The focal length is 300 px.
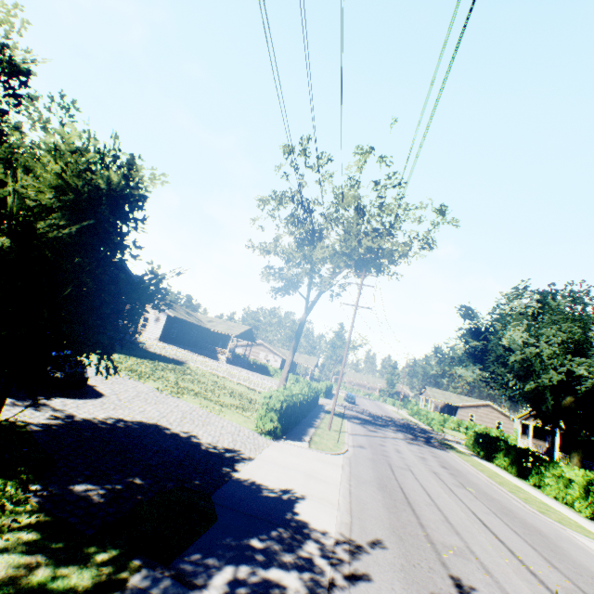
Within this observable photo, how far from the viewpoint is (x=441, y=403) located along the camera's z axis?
235 ft

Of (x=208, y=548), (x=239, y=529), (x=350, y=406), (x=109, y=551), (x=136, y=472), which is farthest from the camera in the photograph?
(x=350, y=406)

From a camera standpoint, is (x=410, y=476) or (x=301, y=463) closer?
(x=301, y=463)

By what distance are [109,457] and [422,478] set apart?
14.0m

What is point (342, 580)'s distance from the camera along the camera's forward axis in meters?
5.67

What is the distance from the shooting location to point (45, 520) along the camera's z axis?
5078 millimetres

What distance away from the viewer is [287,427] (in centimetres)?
1595

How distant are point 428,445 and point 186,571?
26.4m

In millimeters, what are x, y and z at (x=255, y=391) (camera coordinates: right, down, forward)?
(-4028, 9189, 28969)

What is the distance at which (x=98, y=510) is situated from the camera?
564cm

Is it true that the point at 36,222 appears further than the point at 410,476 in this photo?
No

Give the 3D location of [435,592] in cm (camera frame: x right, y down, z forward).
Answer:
(284, 605, 607)

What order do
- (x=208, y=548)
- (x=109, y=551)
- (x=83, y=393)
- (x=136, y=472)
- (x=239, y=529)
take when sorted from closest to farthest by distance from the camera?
(x=109, y=551) < (x=208, y=548) < (x=239, y=529) < (x=136, y=472) < (x=83, y=393)

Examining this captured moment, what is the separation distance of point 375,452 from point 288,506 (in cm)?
1155

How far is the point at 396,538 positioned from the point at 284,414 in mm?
7473

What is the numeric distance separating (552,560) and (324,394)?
36209 mm

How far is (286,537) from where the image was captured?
6500 millimetres

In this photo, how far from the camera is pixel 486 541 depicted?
30.4 feet

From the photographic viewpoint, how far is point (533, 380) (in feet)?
60.1

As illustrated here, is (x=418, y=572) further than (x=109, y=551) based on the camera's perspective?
Yes

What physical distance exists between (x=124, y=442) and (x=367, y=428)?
22450 mm

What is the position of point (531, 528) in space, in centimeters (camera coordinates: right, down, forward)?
(912, 902, 1156)

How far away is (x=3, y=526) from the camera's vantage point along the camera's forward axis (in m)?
4.57
